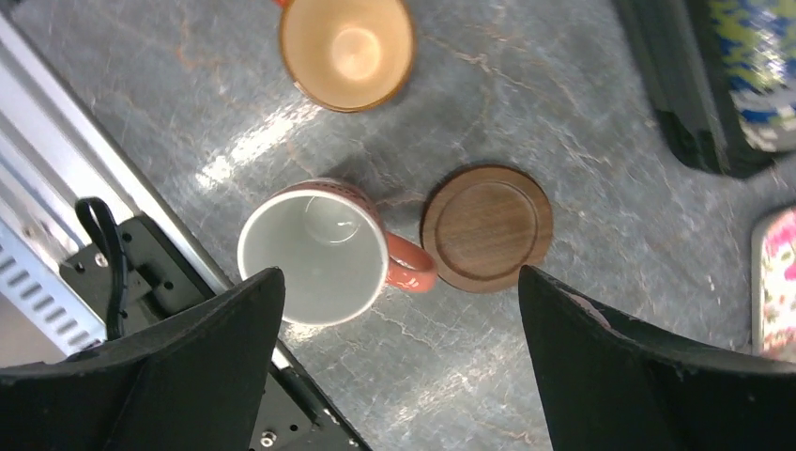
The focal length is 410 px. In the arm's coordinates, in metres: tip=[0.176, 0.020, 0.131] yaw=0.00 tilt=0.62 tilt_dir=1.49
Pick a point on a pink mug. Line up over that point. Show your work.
Pink mug: pixel (313, 234)
Spot straight below the gripper: (394, 242)
Error right in the picture ~ -0.051 m
Error up in the picture ~ -0.017 m
Picture right, in the arm's axes = (cos(yaw), sin(yaw)) = (cos(0.00), sin(0.00)) = (1.000, 0.000)
Picture up, in the arm's axes = (-sin(yaw), cos(yaw)) = (0.000, 1.000)
Move = error right * picture right + error up * picture up = -0.051 * (1.000, 0.000) + (-0.017) * (0.000, 1.000) = (-0.051, -0.017) m
New position = tip + move = (0.176, 0.020) + (-0.051, -0.017) = (0.125, 0.003) m
Distance to move = sqrt((-0.051)**2 + (-0.017)**2) = 0.054 m
Lined up before the move (within 0.02 m)? 0.054 >= 0.02, so no
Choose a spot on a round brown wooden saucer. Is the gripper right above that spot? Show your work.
Round brown wooden saucer: pixel (487, 220)
Spot straight below the gripper: (394, 242)
Error right in the picture ~ 0.064 m
Error up in the picture ~ -0.010 m, ignoring height (the point only appears above the landing spot because of the viewpoint)
Picture right, in the arm's axes = (cos(yaw), sin(yaw)) = (cos(0.00), sin(0.00)) = (1.000, 0.000)
Picture up, in the arm's axes = (-sin(yaw), cos(yaw)) = (0.000, 1.000)
Move = error right * picture right + error up * picture up = 0.064 * (1.000, 0.000) + (-0.010) * (0.000, 1.000) = (0.064, -0.010) m
New position = tip + move = (0.176, 0.020) + (0.064, -0.010) = (0.240, 0.010) m
Distance to move = sqrt(0.064**2 + (-0.010)**2) = 0.065 m
Lined up (within 0.02 m)? 0.065 >= 0.02, so no
